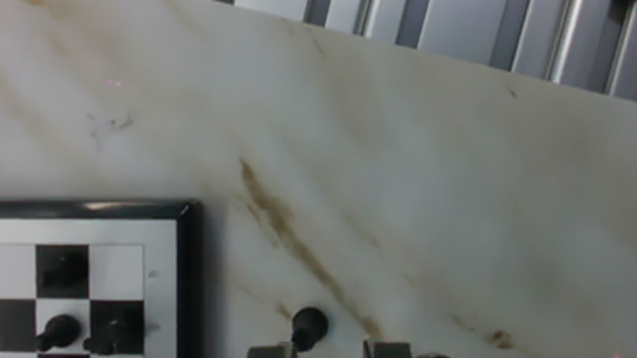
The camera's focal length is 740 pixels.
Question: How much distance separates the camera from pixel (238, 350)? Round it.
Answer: About 0.32 m

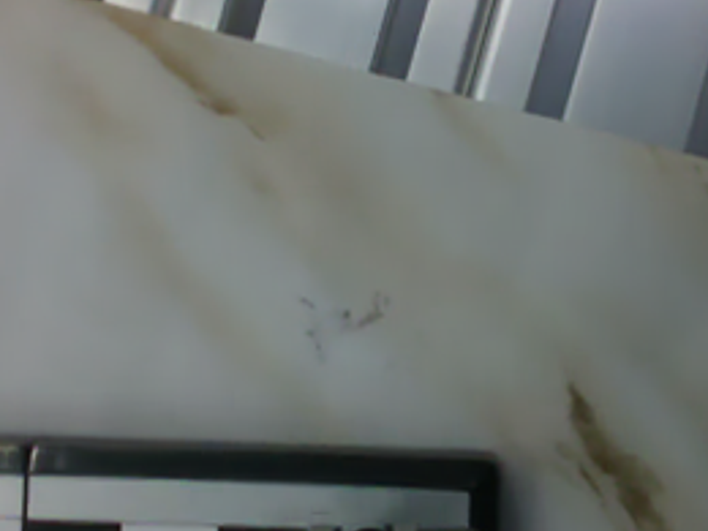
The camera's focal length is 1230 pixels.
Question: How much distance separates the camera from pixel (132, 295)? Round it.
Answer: About 0.30 m

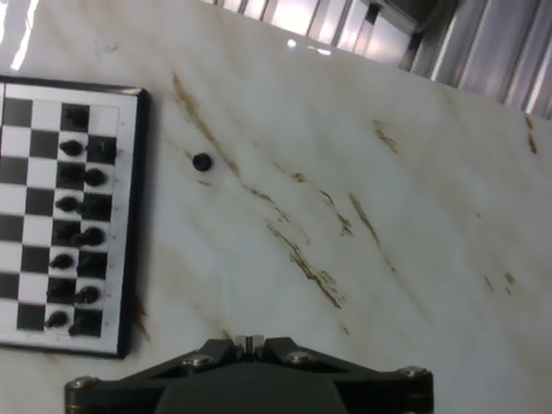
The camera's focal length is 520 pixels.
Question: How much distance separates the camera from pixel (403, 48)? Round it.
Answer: About 0.42 m

